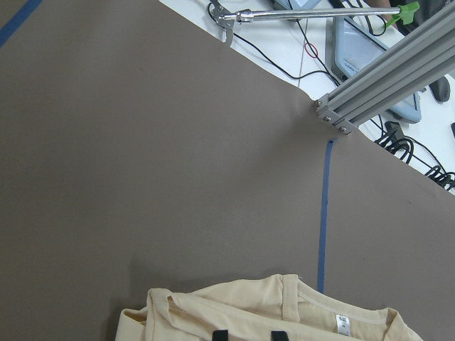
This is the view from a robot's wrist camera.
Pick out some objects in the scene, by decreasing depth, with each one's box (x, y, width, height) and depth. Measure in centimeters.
- green plastic clamp: [386, 1, 33, 27]; 97.7 cm
- gray electronic device: [326, 17, 96, 107]; 82.7 cm
- black cable: [373, 122, 22, 26]; 76.1 cm
- black cable: [385, 138, 29, 26]; 72.3 cm
- metal rod: [219, 8, 181, 14]; 63.5 cm
- aluminum profile beam: [318, 2, 137, 132]; 37.7 cm
- beige shirt: [116, 275, 306, 66]; 32.3 cm

